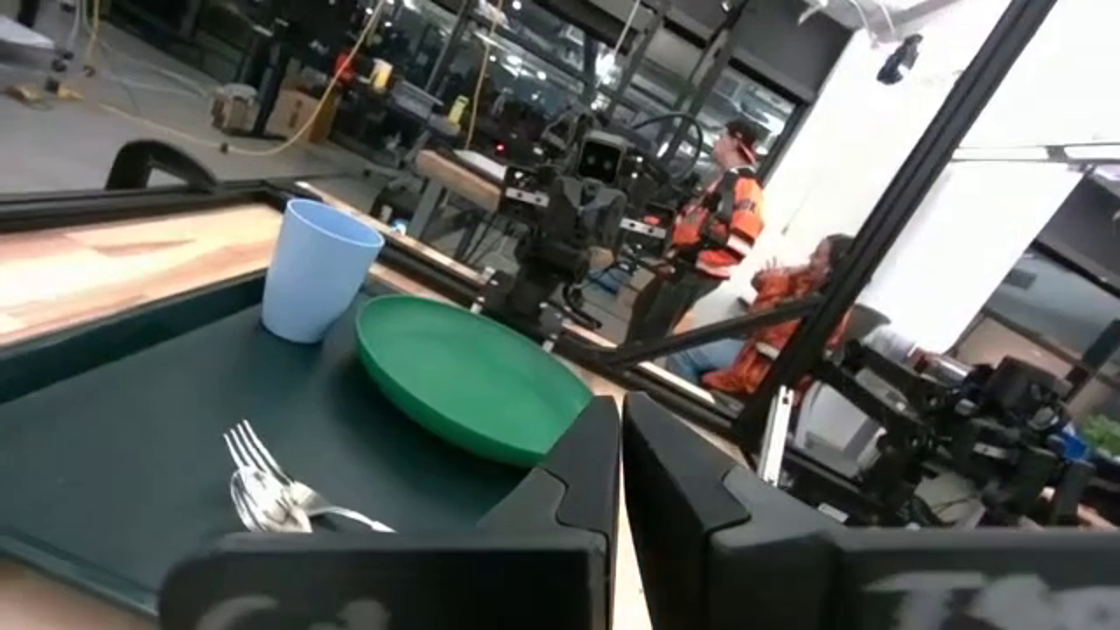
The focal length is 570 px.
1. If a grasp were aimed at the exact centre of this view, on which side of the cup would the gripper close, right or left?
A. right
B. left
A
2. Hit the cup from its right side, as seen in the image: would it move toward the picture's middle?
A. no
B. yes
A
